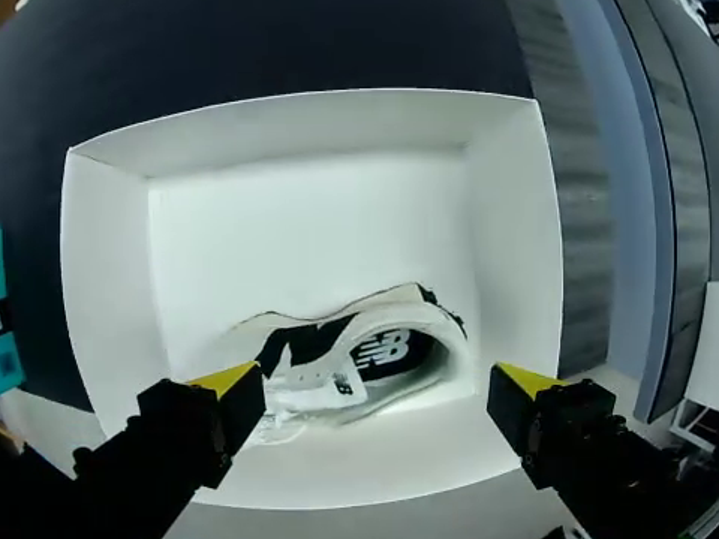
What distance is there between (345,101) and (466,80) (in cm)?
22.4

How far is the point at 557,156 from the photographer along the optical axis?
1.104 ft

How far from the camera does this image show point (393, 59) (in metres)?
0.31

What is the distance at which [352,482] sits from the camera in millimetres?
223

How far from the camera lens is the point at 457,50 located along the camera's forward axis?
0.31 m

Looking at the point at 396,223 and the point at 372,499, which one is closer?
the point at 372,499

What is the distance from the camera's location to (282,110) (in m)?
0.19

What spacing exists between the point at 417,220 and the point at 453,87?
0.17m

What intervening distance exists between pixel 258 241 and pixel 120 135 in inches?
6.96

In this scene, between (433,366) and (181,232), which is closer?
(433,366)

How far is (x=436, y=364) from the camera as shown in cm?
26.7

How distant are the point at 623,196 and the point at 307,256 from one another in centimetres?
54.6

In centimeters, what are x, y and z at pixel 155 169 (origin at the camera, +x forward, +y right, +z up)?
(27.2, -21.8, 10.0)

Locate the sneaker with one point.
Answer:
[351, 360]

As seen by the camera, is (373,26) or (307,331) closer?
(307,331)

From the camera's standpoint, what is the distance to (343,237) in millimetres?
321

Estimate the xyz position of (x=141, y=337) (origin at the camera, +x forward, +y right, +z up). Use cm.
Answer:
(27.2, -23.1, -7.5)

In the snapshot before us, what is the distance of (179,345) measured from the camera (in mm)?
315
